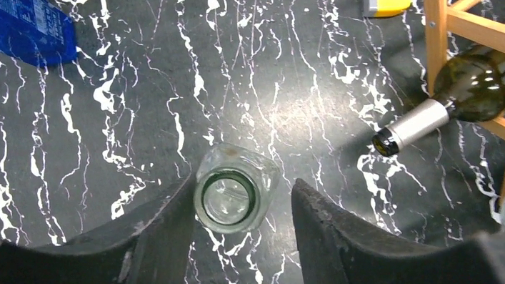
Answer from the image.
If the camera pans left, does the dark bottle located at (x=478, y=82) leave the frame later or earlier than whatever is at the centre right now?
Earlier
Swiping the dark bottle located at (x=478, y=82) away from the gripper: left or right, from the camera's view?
Right
